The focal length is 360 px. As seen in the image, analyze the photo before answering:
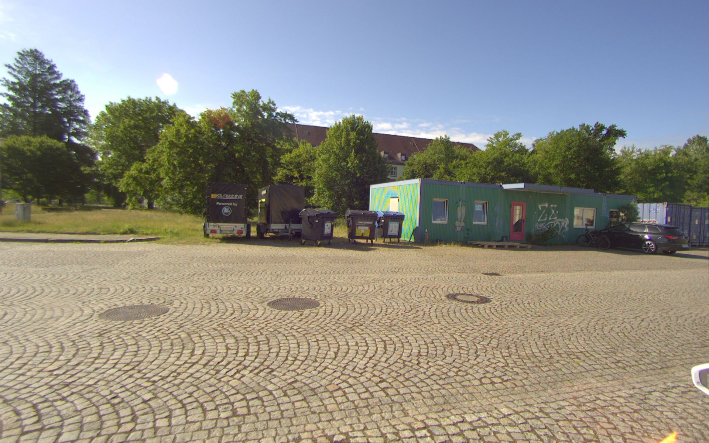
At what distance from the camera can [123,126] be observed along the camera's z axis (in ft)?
173

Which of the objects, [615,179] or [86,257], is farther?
[615,179]

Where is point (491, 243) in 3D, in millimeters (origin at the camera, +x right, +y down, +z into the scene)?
(6214, 876, 16810)

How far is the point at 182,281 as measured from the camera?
744cm

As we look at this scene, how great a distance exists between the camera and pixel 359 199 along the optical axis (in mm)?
41688

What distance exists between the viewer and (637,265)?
41.6 ft

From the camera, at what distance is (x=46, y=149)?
57.6 metres

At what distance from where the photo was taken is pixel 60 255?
10.0 metres

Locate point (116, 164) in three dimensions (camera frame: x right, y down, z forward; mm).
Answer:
(-37653, -8995, 56852)

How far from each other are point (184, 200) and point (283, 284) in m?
33.5

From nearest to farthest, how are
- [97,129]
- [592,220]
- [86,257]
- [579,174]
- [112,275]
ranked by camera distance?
1. [112,275]
2. [86,257]
3. [592,220]
4. [579,174]
5. [97,129]

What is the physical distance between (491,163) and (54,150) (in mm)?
66186

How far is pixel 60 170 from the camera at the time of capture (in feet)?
191

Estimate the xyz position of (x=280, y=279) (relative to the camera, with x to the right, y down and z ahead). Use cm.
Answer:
(-169, 117, 799)

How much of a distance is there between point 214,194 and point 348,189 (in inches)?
1081

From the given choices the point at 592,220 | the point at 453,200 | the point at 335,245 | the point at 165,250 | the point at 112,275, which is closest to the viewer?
the point at 112,275

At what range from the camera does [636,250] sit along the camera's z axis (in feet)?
58.1

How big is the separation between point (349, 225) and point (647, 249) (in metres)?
14.4

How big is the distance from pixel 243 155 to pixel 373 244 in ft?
68.0

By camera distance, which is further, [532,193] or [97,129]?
[97,129]

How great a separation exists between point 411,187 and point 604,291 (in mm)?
11042

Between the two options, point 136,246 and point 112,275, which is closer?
point 112,275

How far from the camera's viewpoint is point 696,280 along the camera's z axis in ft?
31.6
